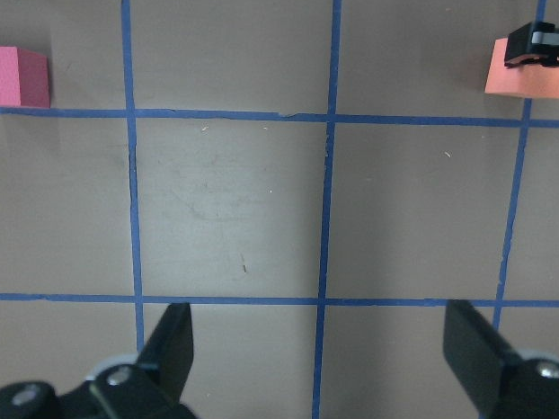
Question: Pixel (214, 15) and pixel (413, 335): which is further from the camera?
Answer: Pixel (413, 335)

Question: Pixel (286, 21) and pixel (316, 382): which is further from the camera?
Answer: Pixel (316, 382)

Question: Estimate the true distance between pixel (234, 211) and pixel (147, 249).
Answer: Roughly 120 mm

Question: Camera distance of pixel (234, 211)?
Answer: Roughly 526 mm

Question: Camera-to-pixel (147, 249) range?
Answer: Roughly 535 mm

Question: Pixel (405, 188) is less than 400 mm from camera, true? Answer yes or no.
Answer: No

Question: how far between pixel (413, 335) and pixel (214, 15)
Answer: Roughly 475 mm

